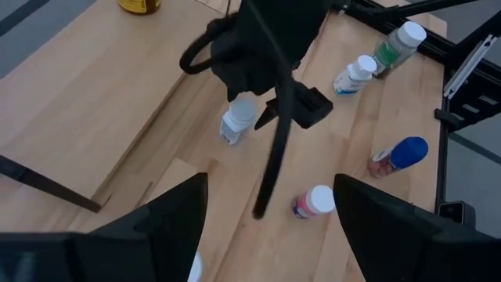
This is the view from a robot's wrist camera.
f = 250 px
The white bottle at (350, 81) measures 50 mm across.
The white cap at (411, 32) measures 50 mm across.
